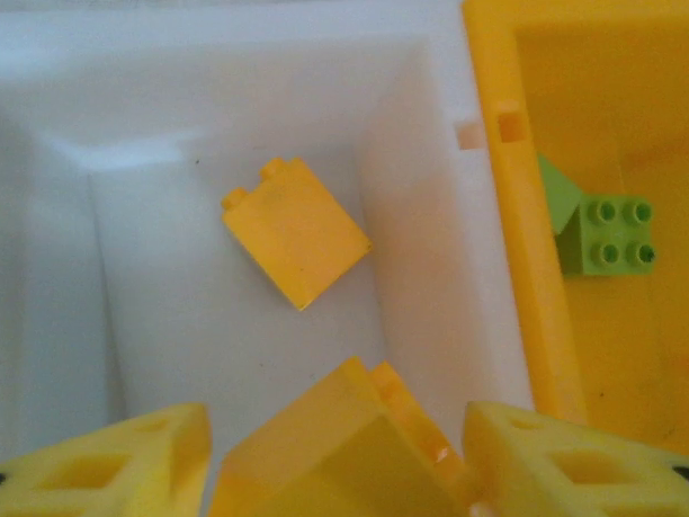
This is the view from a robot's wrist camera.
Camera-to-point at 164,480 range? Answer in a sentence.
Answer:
Relative to the camera, the point at 164,480 sits at a depth of 7.0 cm.
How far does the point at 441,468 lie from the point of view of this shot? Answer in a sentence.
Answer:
Measured from the camera, the point at 441,468 is 8.0 cm away.
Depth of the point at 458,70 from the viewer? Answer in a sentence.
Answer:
The distance between the lens and the point at 458,70 is 10.5 cm.
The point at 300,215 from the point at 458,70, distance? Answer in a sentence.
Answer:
The Euclidean distance from the point at 300,215 to the point at 458,70 measures 6.2 cm.
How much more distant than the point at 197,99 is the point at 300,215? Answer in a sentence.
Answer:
From the viewpoint, the point at 300,215 is farther than the point at 197,99 by approximately 2.3 cm.
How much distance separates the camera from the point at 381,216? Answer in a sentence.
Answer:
As far as I can tell, the point at 381,216 is 15.5 cm from the camera.
